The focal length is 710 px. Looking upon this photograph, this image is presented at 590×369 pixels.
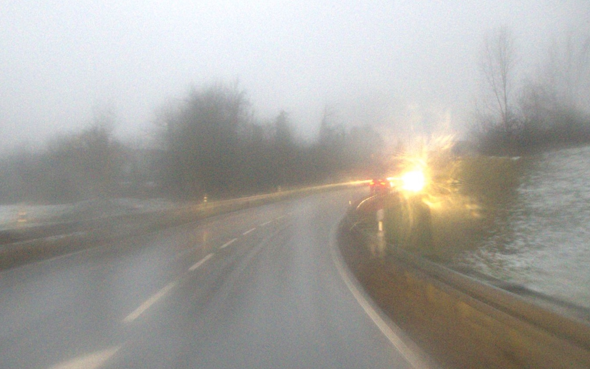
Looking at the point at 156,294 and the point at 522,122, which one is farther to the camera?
the point at 522,122

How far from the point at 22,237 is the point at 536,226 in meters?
16.8

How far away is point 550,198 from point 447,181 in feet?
53.0

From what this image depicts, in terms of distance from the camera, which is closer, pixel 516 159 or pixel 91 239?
pixel 91 239

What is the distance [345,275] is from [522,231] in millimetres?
11246

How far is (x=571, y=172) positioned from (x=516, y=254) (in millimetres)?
4221

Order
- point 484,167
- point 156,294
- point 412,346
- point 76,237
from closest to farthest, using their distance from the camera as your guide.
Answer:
1. point 412,346
2. point 156,294
3. point 76,237
4. point 484,167

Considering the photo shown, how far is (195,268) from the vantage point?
15.5 meters

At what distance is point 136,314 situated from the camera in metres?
9.23

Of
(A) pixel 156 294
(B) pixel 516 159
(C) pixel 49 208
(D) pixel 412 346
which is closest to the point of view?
(D) pixel 412 346

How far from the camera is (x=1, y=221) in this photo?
16162 mm

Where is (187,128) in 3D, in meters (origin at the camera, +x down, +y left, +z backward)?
(-3.83, 7.75, -50.43)

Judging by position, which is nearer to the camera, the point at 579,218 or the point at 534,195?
the point at 579,218

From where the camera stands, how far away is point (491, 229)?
84.7 ft

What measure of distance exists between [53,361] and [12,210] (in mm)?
11182

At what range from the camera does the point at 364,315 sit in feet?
32.4

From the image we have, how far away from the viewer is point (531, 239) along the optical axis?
24.3 m

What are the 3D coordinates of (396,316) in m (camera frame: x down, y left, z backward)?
(1.81, -1.45, -10.15)

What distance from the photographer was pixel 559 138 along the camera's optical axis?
31.3 metres

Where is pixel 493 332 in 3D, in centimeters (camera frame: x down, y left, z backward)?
(176, -246, -886)

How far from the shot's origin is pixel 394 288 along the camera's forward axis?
13417 millimetres

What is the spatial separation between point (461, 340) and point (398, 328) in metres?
0.77

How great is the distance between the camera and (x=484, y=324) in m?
8.92
